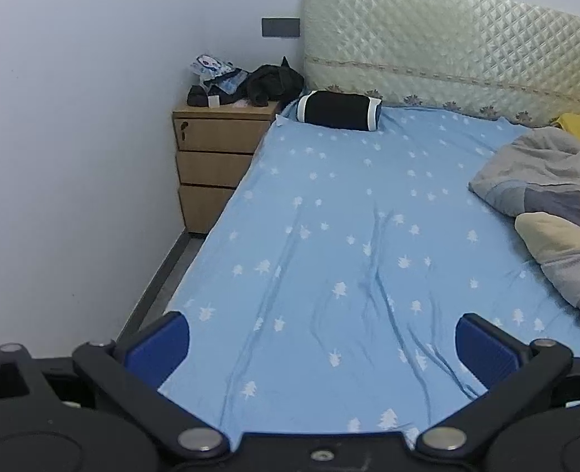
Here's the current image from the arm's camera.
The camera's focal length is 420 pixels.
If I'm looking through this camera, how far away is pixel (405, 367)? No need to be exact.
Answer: Estimated at 26 in.
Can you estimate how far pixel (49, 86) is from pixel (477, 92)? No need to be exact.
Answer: It's about 60 in.
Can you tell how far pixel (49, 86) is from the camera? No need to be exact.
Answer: 34 in.
